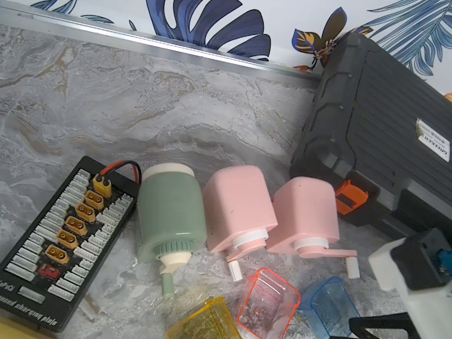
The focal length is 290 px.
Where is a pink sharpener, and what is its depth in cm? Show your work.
Pixel: (303, 235)
Edge pixels: (309, 257), (332, 188)
Size in the image = sqrt((332 - 309)^2 + (257 - 188)^2) = 73 px
Physical size: about 7.7 cm
Depth = focal length * physical size / size in the image = 290 * 7.7 / 73 = 30.6 cm
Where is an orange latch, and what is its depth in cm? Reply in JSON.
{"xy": [351, 196], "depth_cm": 35.3}
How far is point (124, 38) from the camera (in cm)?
39.0
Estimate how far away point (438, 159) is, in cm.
40.7
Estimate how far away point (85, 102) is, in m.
0.329
